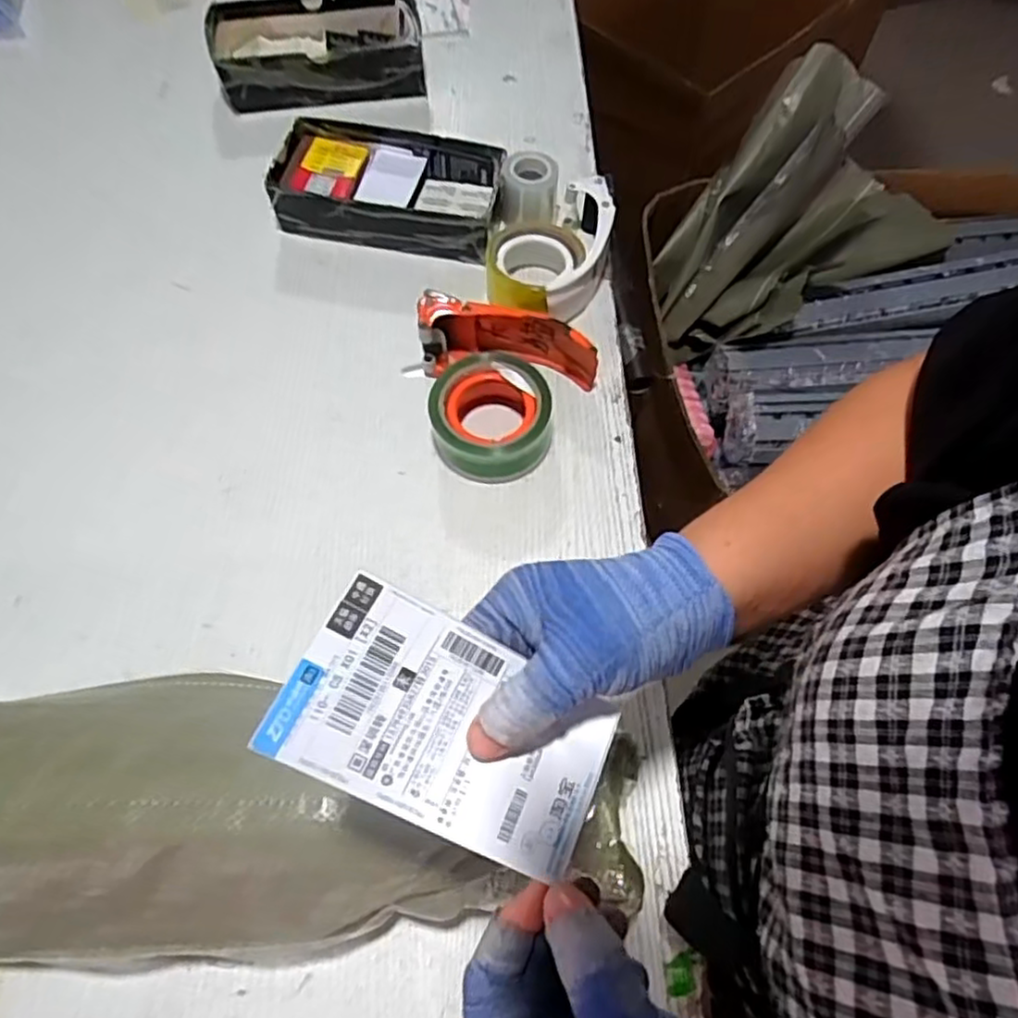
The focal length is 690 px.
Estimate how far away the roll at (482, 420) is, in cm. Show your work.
Edge pixels: (489, 355), (489, 484)
Actual size: about 10.7 cm
Apparent size = 484 - 355 = 129 px
Depth = focal length * actual size / apparent size = 690 * 10.7 / 129 = 57.2 cm
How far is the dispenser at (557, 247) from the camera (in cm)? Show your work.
Edge pixels: (541, 152), (511, 309)
Actual size: about 15.0 cm
Apparent size = sqrt((541 - 511)^2 + (309 - 152)^2) = 160 px
Depth = focal length * actual size / apparent size = 690 * 15.0 / 160 = 64.7 cm
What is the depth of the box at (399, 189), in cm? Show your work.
Edge pixels: (268, 170), (498, 207)
Actual size: about 23.2 cm
Apparent size = sqrt((498 - 268)^2 + (207 - 170)^2) = 233 px
Depth = focal length * actual size / apparent size = 690 * 23.2 / 233 = 68.7 cm
